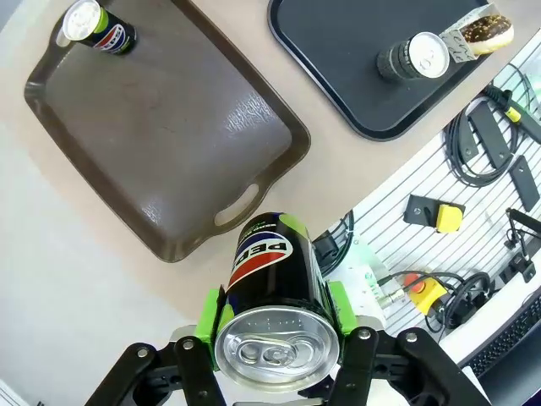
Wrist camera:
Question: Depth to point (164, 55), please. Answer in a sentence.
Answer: It's roughly 36.8 centimeters from the lens.

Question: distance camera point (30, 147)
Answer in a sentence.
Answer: Point (30, 147) sits about 40.0 centimeters away.

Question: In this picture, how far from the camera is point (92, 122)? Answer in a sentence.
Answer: I'd estimate 39.3 centimeters.

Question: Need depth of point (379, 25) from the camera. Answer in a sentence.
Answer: It's roughly 36.0 centimeters from the lens.

